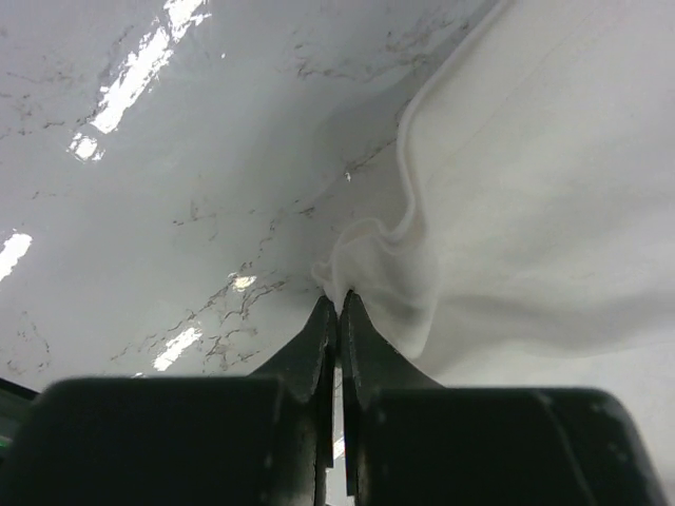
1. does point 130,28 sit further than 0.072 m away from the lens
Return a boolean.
true
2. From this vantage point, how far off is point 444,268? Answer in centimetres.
Approximately 15.1 cm.
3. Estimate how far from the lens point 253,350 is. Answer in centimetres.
15.8 cm from the camera.
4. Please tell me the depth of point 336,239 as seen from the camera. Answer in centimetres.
About 13.9 cm from the camera.
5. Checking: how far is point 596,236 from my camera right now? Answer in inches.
About 6.1 in from the camera.
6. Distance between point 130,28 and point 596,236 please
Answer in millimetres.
Straight line: 166 mm.
